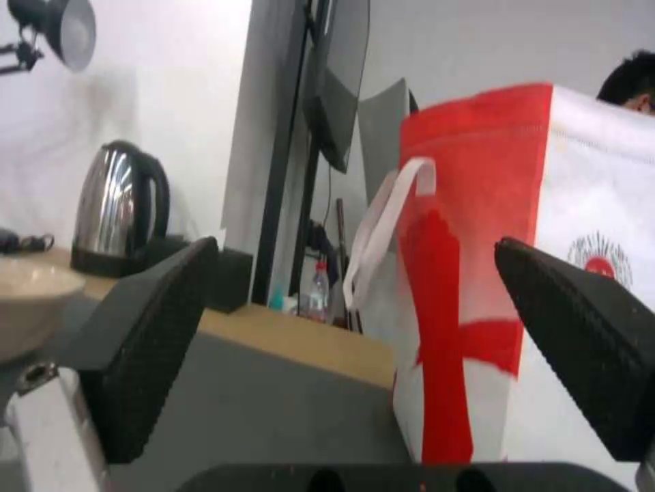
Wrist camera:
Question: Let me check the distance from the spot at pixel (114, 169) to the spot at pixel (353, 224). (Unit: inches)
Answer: Somewhere around 82 inches.

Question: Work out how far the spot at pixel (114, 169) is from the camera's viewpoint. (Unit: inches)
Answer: That's 30 inches.

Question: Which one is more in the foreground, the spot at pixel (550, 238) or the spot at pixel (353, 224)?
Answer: It looks like the spot at pixel (550, 238) is nearer.

